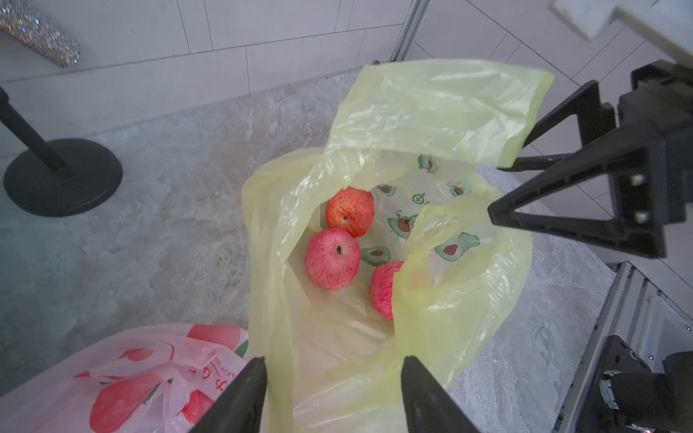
Operator: Farther one, the spot at (459,377) or the yellow bag at pixel (431,113)?
Robot: The spot at (459,377).
Operator: Let me know the depth of the spot at (192,158). [mm]
Robot: About 376 mm.
Operator: The spot at (192,377) is less than 500 mm from camera, true? (yes/no)
Robot: Yes.
Operator: How far does the camera sit from the spot at (49,17)? [mm]
Robot: About 275 mm.
Operator: what is distance of the spot at (82,328) to the camera
[mm]
Robot: About 252 mm.
Operator: Report the depth value at the spot at (199,314). [mm]
Robot: About 284 mm.
